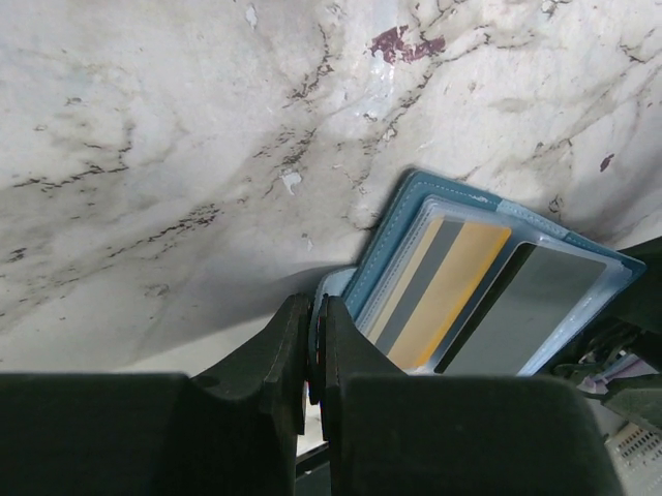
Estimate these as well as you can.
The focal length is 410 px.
Input: At what distance from the camera does point 402,331 appear? I need it in cm. Format: JSON
Output: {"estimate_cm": 18.3}
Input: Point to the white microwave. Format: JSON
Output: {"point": null}
